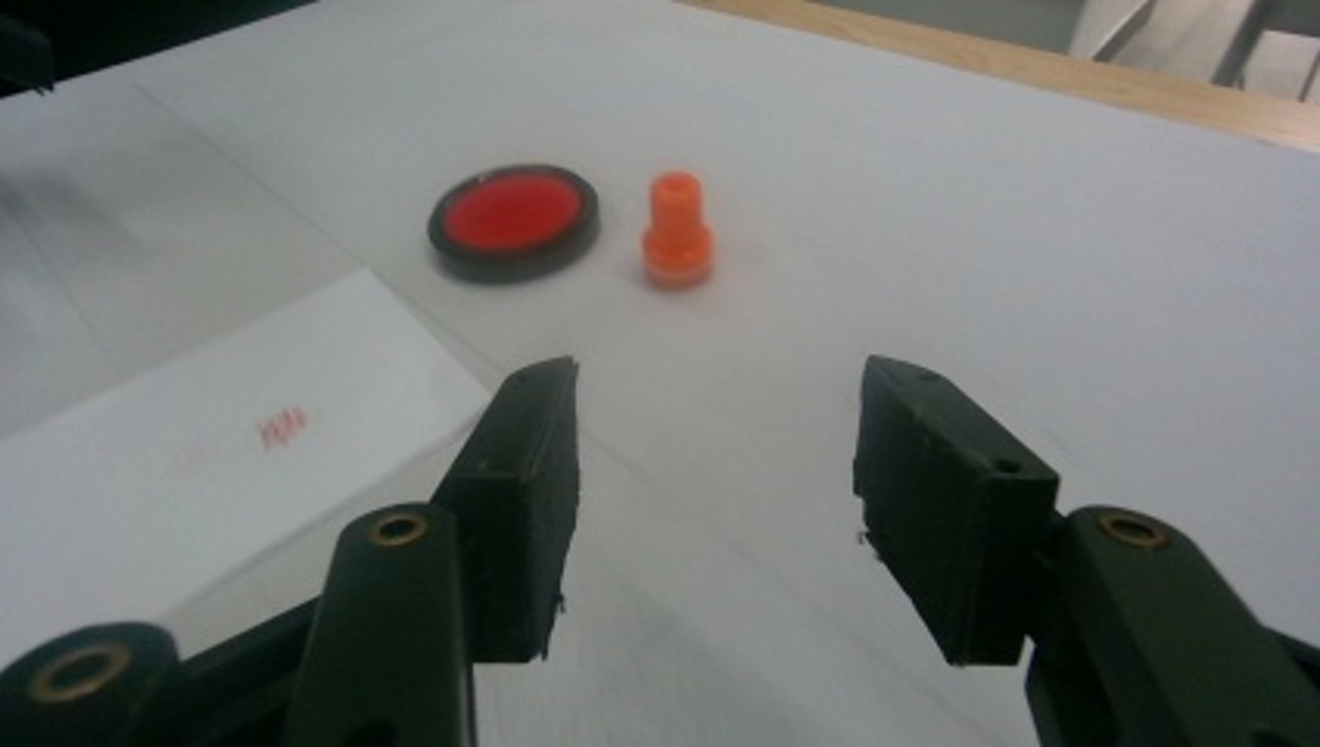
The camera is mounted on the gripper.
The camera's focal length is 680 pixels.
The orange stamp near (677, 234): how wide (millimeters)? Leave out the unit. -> 24
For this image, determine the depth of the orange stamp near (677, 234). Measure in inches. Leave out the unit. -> 10
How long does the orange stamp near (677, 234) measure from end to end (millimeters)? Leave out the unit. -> 42
